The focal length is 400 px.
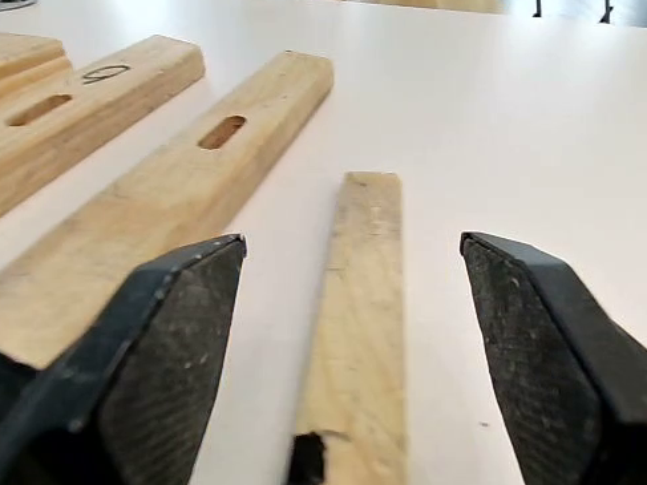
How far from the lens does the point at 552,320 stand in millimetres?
60

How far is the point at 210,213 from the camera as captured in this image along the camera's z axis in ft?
0.513

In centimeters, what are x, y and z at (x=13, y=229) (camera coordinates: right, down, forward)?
(-12.6, -0.6, 17.2)

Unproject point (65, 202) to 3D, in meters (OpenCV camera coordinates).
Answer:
(-0.115, -0.018, 0.187)

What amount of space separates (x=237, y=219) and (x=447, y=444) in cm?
11.8

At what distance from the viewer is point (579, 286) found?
0.066 m

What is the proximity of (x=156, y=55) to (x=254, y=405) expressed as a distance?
24.6 centimetres

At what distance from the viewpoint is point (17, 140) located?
0.187 meters

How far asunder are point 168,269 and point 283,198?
0.388 ft

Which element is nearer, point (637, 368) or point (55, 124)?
point (637, 368)

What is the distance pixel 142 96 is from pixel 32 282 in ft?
0.521

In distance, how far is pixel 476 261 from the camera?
9.4cm

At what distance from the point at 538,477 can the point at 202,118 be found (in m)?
0.194

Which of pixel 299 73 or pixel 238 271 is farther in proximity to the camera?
pixel 299 73

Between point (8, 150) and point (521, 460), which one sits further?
point (8, 150)

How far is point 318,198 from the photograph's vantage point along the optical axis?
18.9 centimetres

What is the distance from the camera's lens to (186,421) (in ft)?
0.239

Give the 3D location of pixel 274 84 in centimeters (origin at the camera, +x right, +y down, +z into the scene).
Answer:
(-2.9, -9.3, 23.7)

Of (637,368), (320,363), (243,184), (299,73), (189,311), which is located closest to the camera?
(637,368)

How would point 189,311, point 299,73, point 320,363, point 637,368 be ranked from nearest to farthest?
point 637,368
point 189,311
point 320,363
point 299,73

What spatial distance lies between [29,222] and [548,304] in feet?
0.641

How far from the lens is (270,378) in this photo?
0.398ft

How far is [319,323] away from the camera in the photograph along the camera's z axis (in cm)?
11.7
